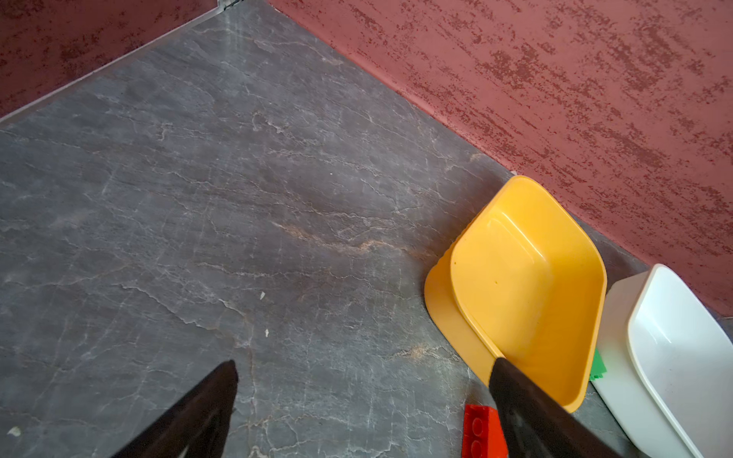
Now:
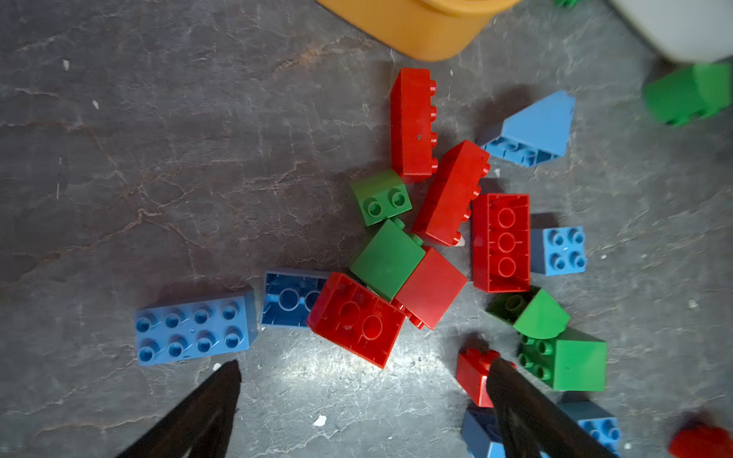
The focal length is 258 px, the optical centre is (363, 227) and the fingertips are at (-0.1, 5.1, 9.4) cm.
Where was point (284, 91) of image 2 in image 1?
[397, 374]
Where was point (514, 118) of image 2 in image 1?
out of view
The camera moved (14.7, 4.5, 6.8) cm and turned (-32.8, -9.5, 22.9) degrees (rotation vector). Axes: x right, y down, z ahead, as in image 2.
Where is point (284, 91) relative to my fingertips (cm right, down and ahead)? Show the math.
In image 1: (397, 374)
Lens distortion: small
With the camera's turn undone = (397, 374) rotated by (32.8, 9.5, -22.9) degrees = (458, 188)
Disparity in x = 458 - 284 = 174 px
Pixels from centre = 458 - 363 = 95 px
Depth = (focal length · move right - pixels from centre · move ahead) / disparity = (258 · 14.7 - 95 · 6.8) / 174 = (3792.6 - 646) / 174 = 3146.6 / 174 = 18.1 cm
Right of the camera ≈ -5.5 cm
Down from the camera ≈ -8.8 cm
From the fingertips = (right, down, depth) - fingertips = (-5.5, -8.8, 18.1) - (-0.1, 5.1, 9.4) = (-5.4, -13.9, 8.7) cm
Is that point where the fingertips would close? no
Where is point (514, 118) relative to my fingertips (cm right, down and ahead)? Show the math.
In image 1: out of view, so can't triangulate
Estimated depth ≈ 17.1 cm
Right of the camera ≈ 10.0 cm
Down from the camera ≈ -6.7 cm
From the fingertips = (right, down, depth) - fingertips = (10.0, -6.7, 17.1) - (-0.1, 5.1, 9.4) = (10.1, -11.8, 7.7) cm
Is that point where the fingertips would close? no
